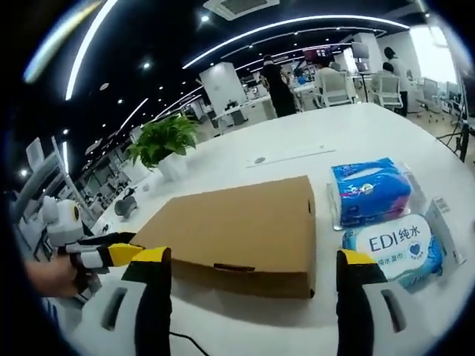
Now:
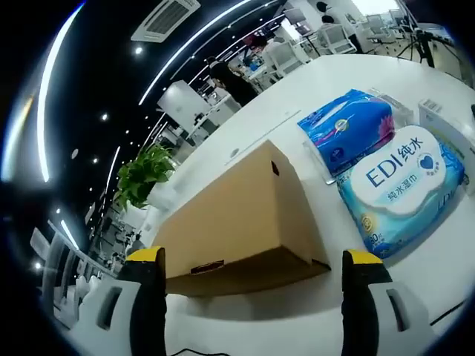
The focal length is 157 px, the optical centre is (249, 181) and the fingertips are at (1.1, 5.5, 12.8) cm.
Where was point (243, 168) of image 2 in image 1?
[277, 189]
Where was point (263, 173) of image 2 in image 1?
[298, 206]
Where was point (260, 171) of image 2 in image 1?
[294, 202]
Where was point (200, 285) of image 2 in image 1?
[202, 276]
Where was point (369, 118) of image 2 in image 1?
[390, 193]
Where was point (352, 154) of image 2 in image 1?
[363, 214]
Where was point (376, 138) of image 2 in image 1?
[388, 208]
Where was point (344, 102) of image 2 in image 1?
[377, 169]
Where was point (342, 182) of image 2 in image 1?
[349, 236]
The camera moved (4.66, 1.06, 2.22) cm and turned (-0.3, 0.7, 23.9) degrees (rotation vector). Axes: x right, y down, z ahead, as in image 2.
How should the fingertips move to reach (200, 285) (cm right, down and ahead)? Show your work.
Same point in image 1: (202, 276)
Lens distortion: too large to triangulate
Depth by eye ≈ 14.2 cm
Right of the camera ≈ -5.7 cm
Down from the camera ≈ 11.9 cm
Offset = (right, down, depth) − fingertips = (-5.7, 11.9, 14.2) − (1.1, 5.5, 12.8) = (-6.8, 6.4, 1.4) cm
Between the fingers? no
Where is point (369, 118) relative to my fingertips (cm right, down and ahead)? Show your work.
Same point in image 1: (390, 193)
Lens distortion: too large to triangulate
Depth by eye ≈ 14.7 cm
Right of the camera ≈ 15.6 cm
Down from the camera ≈ -8.2 cm
Offset = (right, down, depth) − fingertips = (15.6, -8.2, 14.7) − (1.1, 5.5, 12.8) = (14.5, -13.7, 1.9) cm
Between the fingers? no
